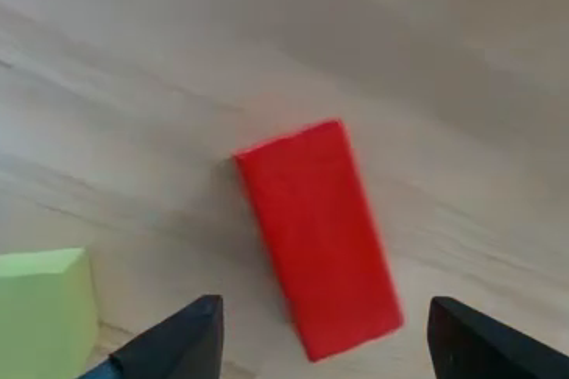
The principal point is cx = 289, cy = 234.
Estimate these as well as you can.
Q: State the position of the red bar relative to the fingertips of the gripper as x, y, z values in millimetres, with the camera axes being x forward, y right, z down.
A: (20, -3, -18)
